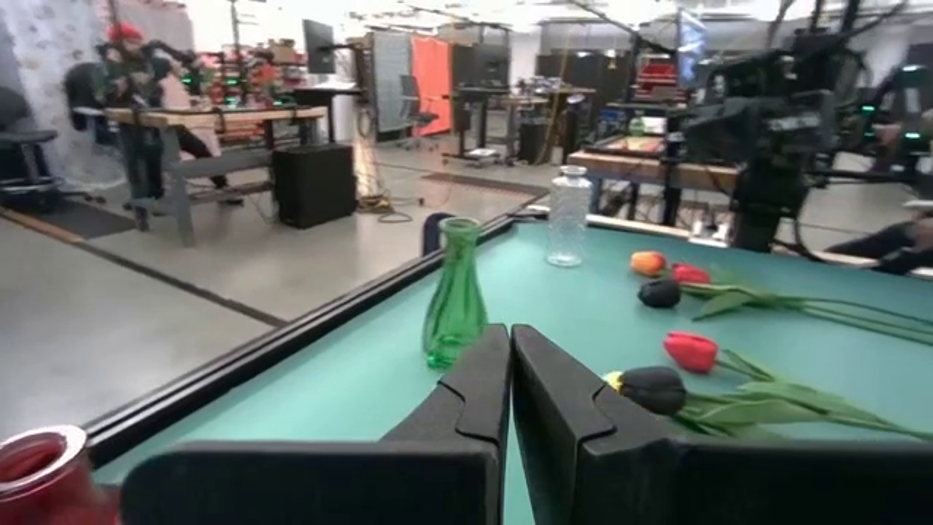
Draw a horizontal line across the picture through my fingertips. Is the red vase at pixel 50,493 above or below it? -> Below
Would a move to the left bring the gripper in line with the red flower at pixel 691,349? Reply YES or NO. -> NO
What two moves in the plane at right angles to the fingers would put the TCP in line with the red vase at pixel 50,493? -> Left by 0.127 m, then down by 0.048 m
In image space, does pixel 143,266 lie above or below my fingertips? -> Above
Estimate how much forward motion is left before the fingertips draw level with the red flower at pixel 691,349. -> 0.272 m
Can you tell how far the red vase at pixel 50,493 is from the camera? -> 0.130 m
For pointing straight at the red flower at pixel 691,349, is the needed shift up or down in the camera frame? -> Down
